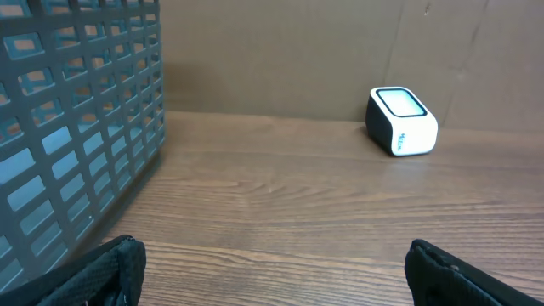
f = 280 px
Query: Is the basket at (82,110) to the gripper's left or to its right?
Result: left
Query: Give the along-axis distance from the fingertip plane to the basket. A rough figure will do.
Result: 15 centimetres
